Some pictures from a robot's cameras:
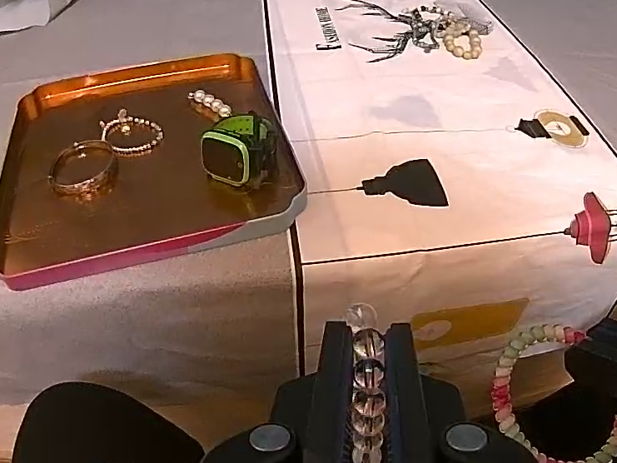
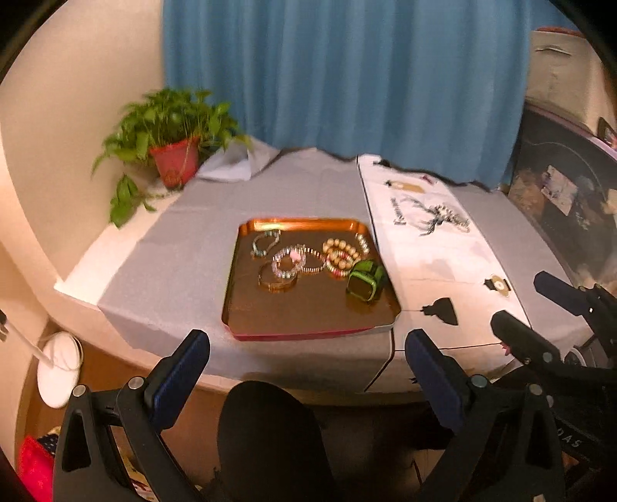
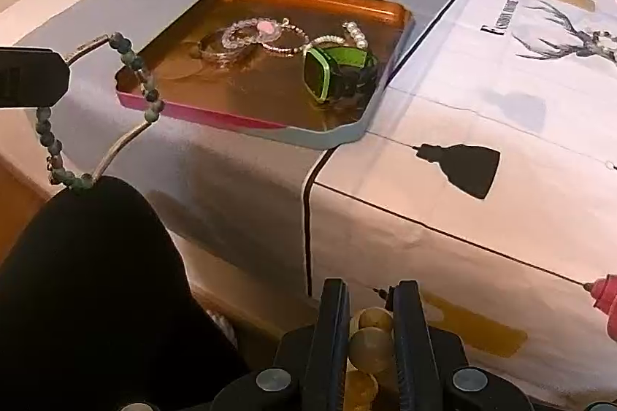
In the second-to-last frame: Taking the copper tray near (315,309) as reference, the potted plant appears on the left side in the photo.
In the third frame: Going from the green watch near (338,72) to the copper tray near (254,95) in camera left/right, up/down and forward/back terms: 7.8 centimeters to the left, 1.4 centimeters down and 2.7 centimeters forward.
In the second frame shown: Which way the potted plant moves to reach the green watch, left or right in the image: right.
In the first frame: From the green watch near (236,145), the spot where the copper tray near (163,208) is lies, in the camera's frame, 6.0 centimeters to the left, 4.6 centimeters down and 0.3 centimeters forward.
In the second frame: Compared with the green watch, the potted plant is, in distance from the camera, farther.
